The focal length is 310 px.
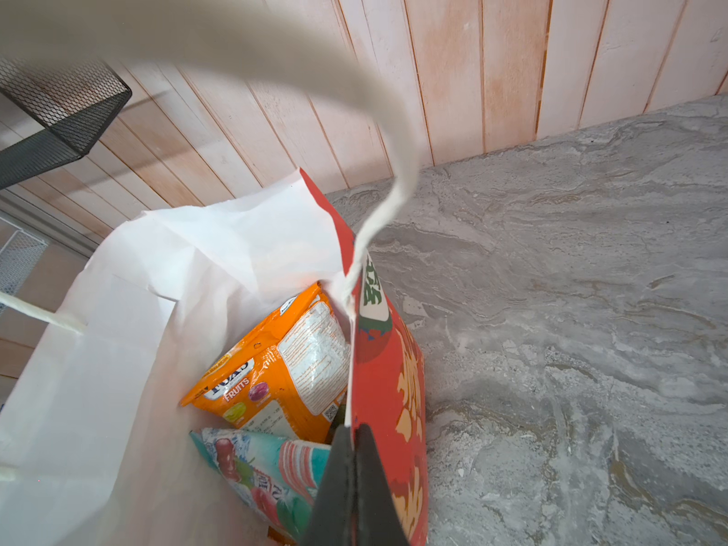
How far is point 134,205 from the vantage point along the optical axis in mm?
579

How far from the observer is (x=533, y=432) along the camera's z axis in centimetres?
28.2

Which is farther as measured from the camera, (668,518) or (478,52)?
(478,52)

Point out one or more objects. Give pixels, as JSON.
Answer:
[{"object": "red paper bag", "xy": [390, 378]}]

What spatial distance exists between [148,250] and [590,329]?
14.87 inches

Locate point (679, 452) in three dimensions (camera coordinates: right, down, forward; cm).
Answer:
(24.2, 12.9, 24.8)

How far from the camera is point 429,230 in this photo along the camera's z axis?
1.378 feet

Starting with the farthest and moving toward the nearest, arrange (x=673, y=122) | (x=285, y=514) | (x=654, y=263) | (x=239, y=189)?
(x=239, y=189) > (x=673, y=122) > (x=654, y=263) > (x=285, y=514)

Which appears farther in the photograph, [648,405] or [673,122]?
[673,122]

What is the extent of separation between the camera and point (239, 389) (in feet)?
0.752

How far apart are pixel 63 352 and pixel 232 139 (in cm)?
38.1

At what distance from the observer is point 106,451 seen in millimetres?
162

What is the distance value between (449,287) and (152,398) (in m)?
0.304

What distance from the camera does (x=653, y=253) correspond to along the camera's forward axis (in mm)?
317

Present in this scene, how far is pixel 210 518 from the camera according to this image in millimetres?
224

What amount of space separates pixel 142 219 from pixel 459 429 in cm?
30.7

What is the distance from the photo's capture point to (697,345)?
27.4 cm

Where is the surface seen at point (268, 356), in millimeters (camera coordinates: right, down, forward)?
(-73, 60, 230)
